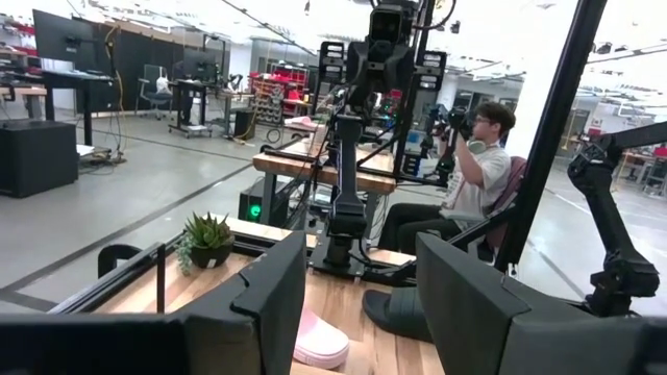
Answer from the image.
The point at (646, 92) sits 4.26 m from the camera.
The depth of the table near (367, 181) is 1.66 m.
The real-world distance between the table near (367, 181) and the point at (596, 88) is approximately 4.53 m.
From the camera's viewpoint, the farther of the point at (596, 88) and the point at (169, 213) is the point at (596, 88).
